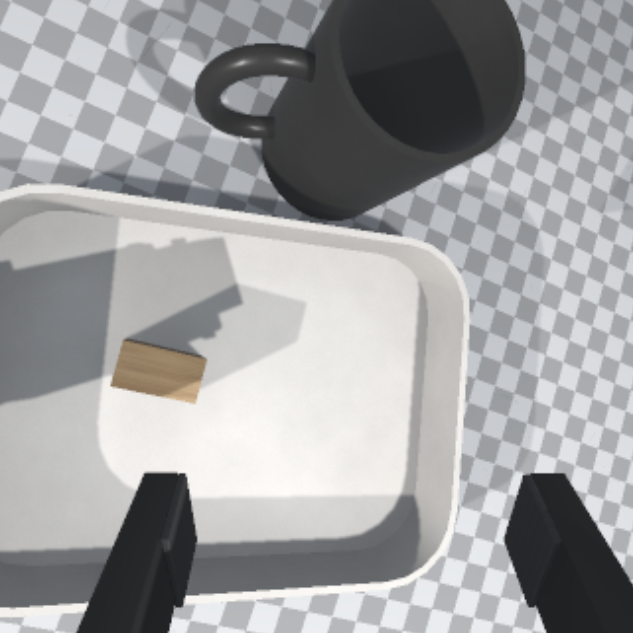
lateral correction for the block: Left 70 mm.
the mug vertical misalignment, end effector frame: Up 71 mm.
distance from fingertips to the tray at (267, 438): 136 mm.
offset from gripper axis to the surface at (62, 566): Left 114 mm; down 107 mm.
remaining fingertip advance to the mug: 177 mm.
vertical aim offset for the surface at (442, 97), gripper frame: Up 63 mm.
